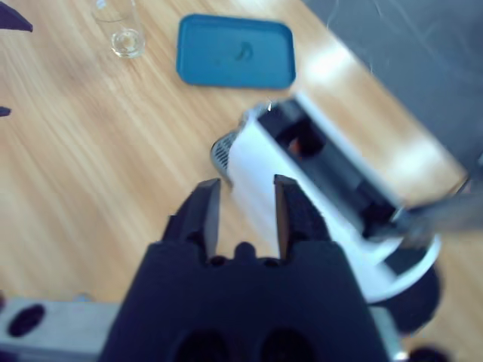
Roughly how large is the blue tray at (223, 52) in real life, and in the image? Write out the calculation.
Actual size ≈ 24.1 cm
Edges: (177, 48), (294, 55)
Size in the image = sqrt((294 - 177)^2 + (55 - 48)^2) = 117 px
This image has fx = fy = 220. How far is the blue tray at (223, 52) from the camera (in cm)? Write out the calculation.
Depth = focal length * actual size / size in the image = 220 * 24.1 / 117 = 45.3 cm
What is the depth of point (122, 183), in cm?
38.4
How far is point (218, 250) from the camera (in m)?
0.38
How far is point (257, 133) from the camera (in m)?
0.20
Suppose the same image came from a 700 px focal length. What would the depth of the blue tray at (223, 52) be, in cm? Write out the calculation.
Depth = focal length * actual size / size in the image = 700 * 24.1 / 117 = 144.2 cm
